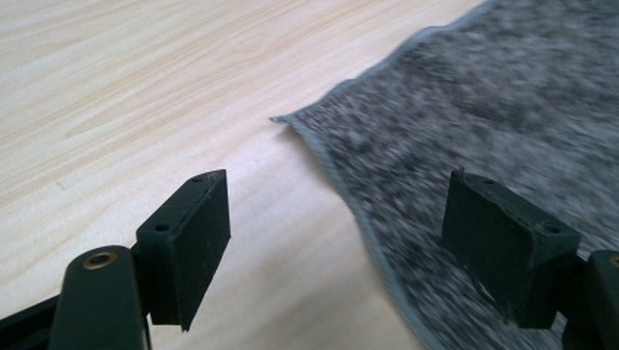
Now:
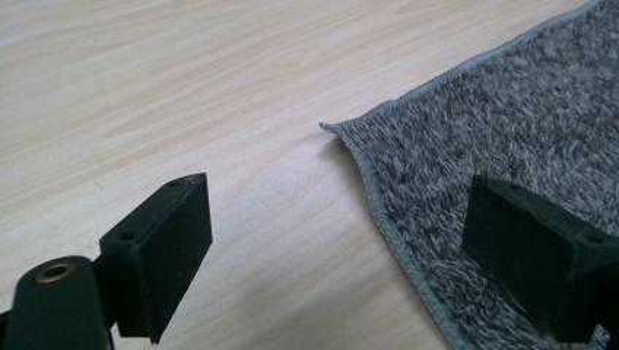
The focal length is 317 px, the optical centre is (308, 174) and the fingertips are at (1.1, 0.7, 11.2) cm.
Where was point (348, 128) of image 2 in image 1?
[302, 114]
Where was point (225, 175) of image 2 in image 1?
[186, 168]
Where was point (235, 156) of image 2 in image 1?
[195, 148]
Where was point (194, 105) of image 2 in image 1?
[154, 99]
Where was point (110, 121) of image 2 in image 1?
[69, 120]
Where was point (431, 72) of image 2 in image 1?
[391, 47]
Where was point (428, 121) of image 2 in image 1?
[386, 94]
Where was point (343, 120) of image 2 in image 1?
[299, 107]
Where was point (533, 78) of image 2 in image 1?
[487, 52]
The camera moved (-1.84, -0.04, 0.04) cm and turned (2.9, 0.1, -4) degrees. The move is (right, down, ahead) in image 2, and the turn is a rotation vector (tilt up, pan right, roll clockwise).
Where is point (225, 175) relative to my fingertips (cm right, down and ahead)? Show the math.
Same point in image 1: (186, 168)
Lens distortion: small
Without the rotation = (186, 168) rotated by (-2.9, -0.1, 4) degrees = (186, 176)
Disparity in x = 186 − 225 = -39 px
Pixels from centre = 186 − 308 = -122 px
Depth = (focal length × move right − pixels from centre × move ahead) / disparity = (317 × (-1.84) − (-122) × 0.04) / (-39) = (-583.28 − (-4.88)) / (-39) = -578.4 / (-39) = 14.8 cm
Right of the camera = (x − centre x) × depth / focal length = (225 − 308) × 14.8 / 317 = -3.9 cm
Down from the camera = (y − centre y) × depth / focal length = (175 − 174) × 14.8 / 317 = 0.0 cm
From the fingertips = (right, down, depth) − fingertips = (-3.9, 0.0, 14.8) − (1.1, 0.7, 11.2) = (-5.0, -0.7, 3.6) cm
Between the fingers? no
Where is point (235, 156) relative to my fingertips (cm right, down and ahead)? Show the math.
Same point in image 1: (195, 148)
Lens distortion: small
Without the rotation = (195, 148) rotated by (-2.9, -0.1, 4) degrees = (196, 156)
Disparity in x = 196 − 235 = -39 px
Pixels from centre = 196 − 308 = -112 px
Depth = (focal length × move right − pixels from centre × move ahead) / disparity = (317 × (-1.84) − (-112) × 0.04) / (-39) = (-583.28 − (-4.48)) / (-39) = -578.8 / (-39) = 14.8 cm
Right of the camera = (x − centre x) × depth / focal length = (235 − 308) × 14.8 / 317 = -3.4 cm
Down from the camera = (y − centre y) × depth / focal length = (156 − 174) × 14.8 / 317 = -0.8 cm
From the fingertips = (right, down, depth) − fingertips = (-3.4, -0.8, 14.8) − (1.1, 0.7, 11.2) = (-4.5, -1.5, 3.6) cm
Between the fingers? no
